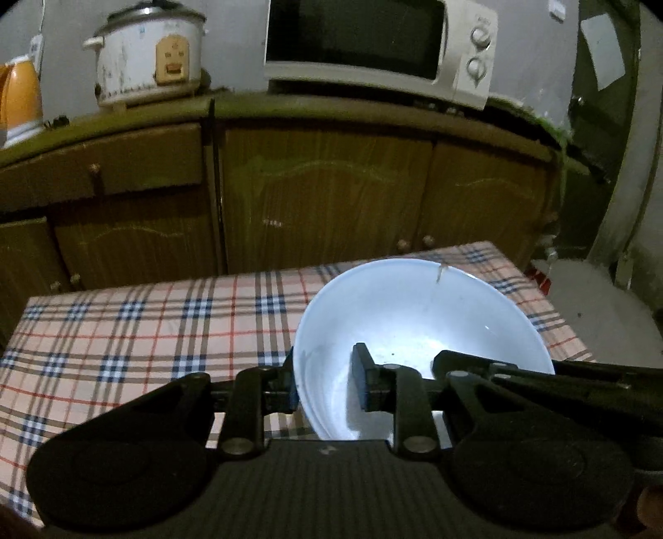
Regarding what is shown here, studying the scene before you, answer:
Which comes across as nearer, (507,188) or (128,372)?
(128,372)

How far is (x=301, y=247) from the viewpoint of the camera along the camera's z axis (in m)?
0.583

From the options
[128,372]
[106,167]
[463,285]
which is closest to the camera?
[463,285]

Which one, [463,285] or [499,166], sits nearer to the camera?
[463,285]

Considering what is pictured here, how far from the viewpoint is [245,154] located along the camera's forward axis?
0.462 m

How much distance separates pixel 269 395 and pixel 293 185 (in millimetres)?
459

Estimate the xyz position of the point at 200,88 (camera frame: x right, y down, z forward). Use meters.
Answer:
(-0.359, -0.531, 0.675)

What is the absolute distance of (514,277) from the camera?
1.689 ft

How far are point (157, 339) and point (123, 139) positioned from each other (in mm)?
327

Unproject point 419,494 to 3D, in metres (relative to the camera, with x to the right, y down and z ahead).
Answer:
(0.016, 0.039, 0.045)

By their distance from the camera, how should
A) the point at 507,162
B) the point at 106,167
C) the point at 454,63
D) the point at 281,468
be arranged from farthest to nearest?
1. the point at 507,162
2. the point at 454,63
3. the point at 106,167
4. the point at 281,468

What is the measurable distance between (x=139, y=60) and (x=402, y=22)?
0.520 meters

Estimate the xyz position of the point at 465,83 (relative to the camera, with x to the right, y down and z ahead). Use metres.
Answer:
(0.275, -0.403, 0.490)

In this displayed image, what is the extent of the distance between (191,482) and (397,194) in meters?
0.563

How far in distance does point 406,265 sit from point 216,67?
90.9 cm

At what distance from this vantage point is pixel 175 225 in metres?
0.512

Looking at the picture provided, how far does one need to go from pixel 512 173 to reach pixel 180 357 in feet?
2.271

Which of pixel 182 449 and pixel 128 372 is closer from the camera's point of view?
pixel 182 449

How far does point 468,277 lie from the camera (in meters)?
0.169

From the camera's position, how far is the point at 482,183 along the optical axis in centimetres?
55.9

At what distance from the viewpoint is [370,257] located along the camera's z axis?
24.41 inches

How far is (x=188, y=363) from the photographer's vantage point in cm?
32.0

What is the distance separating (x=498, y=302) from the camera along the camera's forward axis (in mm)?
157
